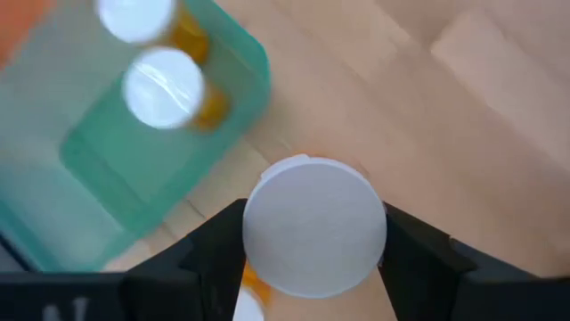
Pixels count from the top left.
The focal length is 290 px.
Query: To bring the teal-green plastic bin located at <108, 191> to the middle of the view, should the image content be dragged left or right? Answer in JSON.
Result: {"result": "right"}
Query: When adding a border on one side to centre the teal-green plastic bin located at <108, 191>, which side gets the border, right or left? Answer in JSON.
Result: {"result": "left"}
